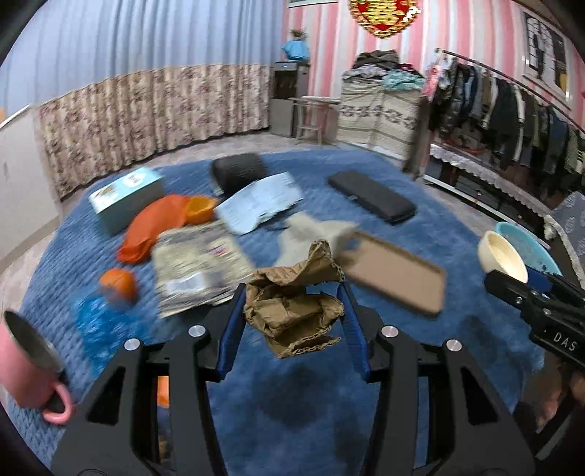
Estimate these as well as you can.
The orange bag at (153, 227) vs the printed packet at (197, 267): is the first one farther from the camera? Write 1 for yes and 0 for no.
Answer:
1
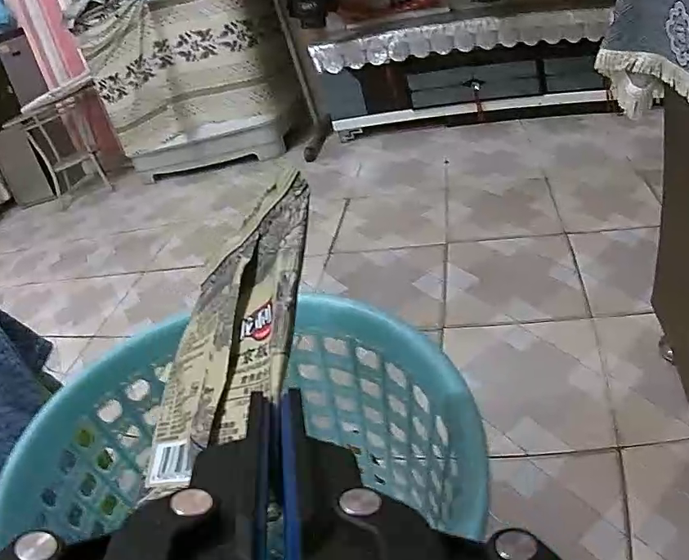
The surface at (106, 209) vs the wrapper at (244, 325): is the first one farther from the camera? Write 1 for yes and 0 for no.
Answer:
1
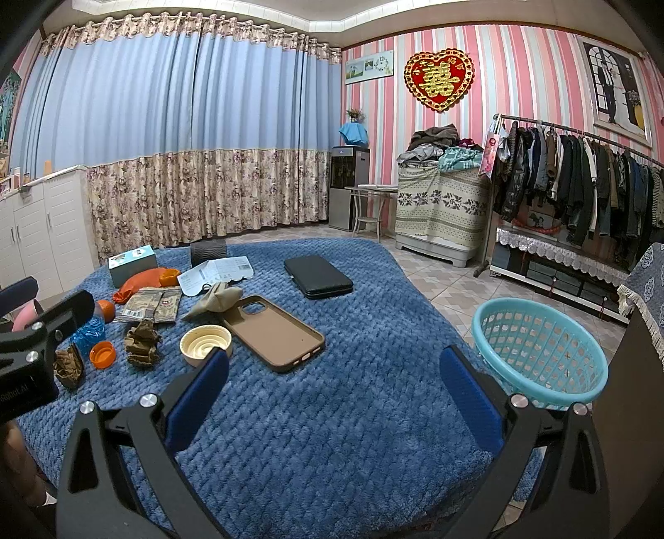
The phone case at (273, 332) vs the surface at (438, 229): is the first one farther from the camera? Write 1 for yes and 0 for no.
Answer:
0
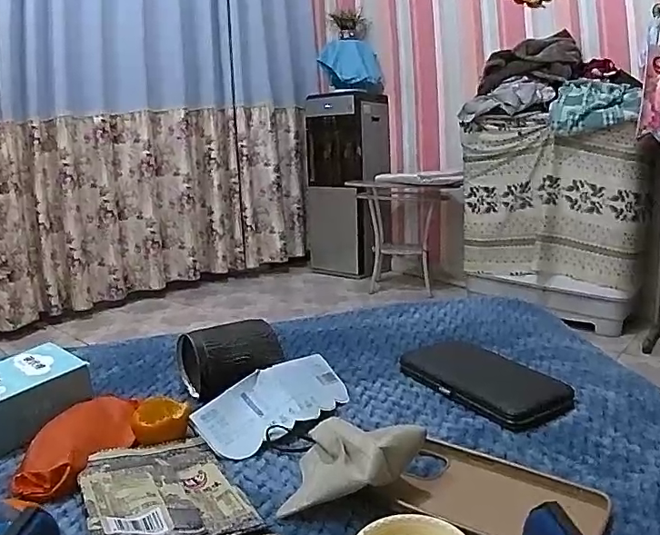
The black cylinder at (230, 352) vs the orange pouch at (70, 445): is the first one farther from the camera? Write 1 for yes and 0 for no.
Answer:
1
